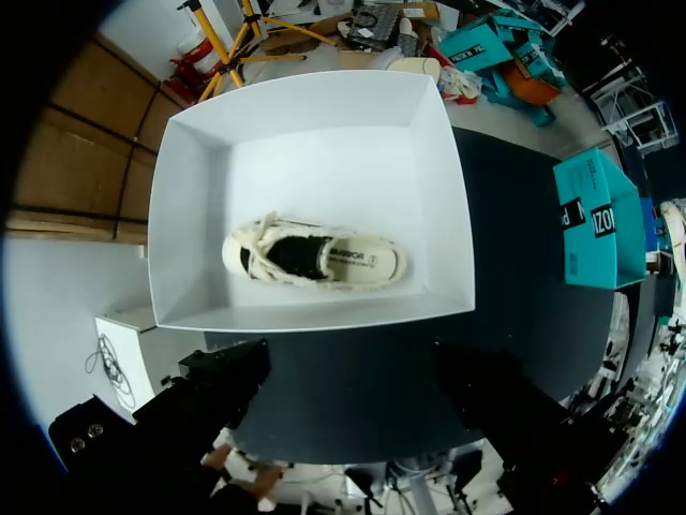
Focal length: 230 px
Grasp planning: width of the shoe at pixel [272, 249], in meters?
0.07m
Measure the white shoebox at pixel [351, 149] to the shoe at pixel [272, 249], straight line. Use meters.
0.20m
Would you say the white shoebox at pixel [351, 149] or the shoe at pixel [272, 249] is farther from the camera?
the white shoebox
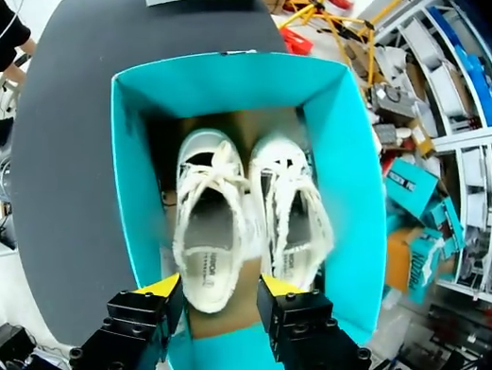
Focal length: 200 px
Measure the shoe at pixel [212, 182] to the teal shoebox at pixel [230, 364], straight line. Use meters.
0.27m
